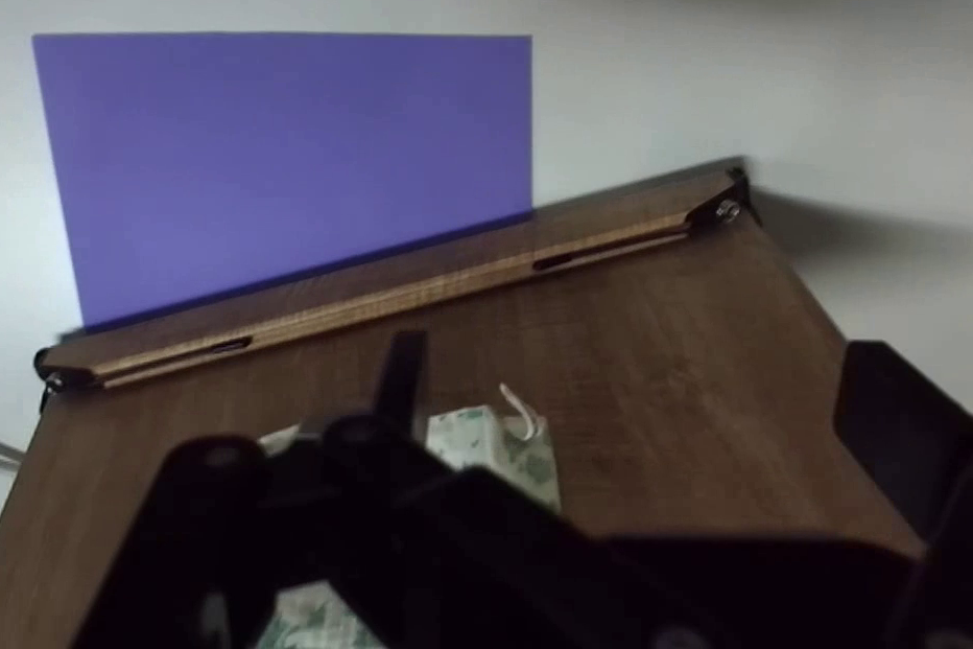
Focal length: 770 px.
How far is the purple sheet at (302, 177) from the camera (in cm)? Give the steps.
Actual span ≈ 25.8 cm
Edge pixels: (58, 180), (530, 175)
Apparent span = sqrt((530 - 58)^2 + (180 - 175)^2) = 472 px
Distance = focal length * actual span / apparent span = 770 * 25.8 / 472 = 42.1 cm
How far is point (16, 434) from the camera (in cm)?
46.1
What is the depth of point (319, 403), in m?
0.374
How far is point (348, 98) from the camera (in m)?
0.414
